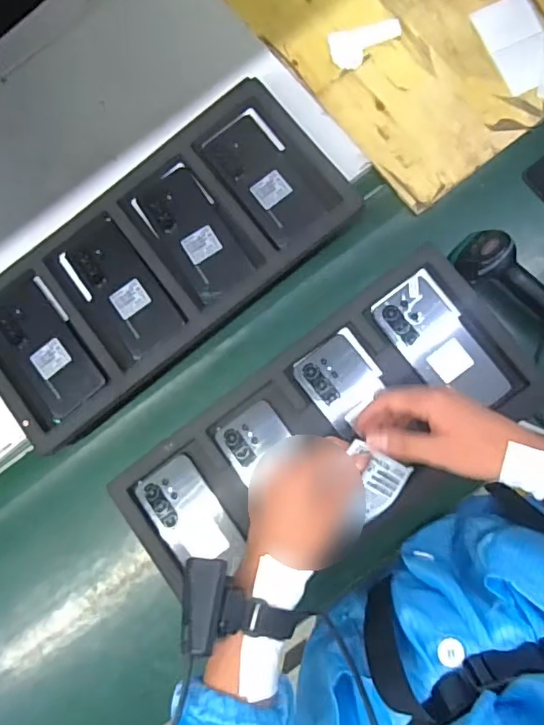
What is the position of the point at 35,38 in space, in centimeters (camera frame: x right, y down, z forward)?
(-35.9, -49.2, 81.4)

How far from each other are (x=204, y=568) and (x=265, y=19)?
2.506ft

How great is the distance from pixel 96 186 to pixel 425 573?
654 millimetres

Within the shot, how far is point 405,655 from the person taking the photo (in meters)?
0.452

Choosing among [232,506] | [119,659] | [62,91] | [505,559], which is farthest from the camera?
[62,91]

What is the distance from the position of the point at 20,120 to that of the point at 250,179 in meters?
0.393

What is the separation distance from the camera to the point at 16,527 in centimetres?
74.6

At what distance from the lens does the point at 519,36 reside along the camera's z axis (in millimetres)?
756

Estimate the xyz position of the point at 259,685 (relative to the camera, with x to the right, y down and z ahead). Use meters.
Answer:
(-0.010, 0.247, 0.427)

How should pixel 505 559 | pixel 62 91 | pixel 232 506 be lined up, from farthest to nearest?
pixel 62 91
pixel 232 506
pixel 505 559

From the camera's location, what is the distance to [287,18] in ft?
2.609

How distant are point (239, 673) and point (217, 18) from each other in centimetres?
84.3

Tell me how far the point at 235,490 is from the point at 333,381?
17.3 cm

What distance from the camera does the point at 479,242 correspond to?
26.58 inches

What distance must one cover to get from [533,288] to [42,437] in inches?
24.39

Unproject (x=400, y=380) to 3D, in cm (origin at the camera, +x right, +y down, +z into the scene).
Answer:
(15.2, 2.0, 64.9)

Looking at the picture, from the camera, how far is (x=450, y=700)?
39.9cm

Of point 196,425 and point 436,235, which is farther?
point 436,235

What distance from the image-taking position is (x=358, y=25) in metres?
0.783

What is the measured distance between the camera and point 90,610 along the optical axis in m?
0.732

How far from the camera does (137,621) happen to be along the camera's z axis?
2.347 feet

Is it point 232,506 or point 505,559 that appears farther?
point 232,506
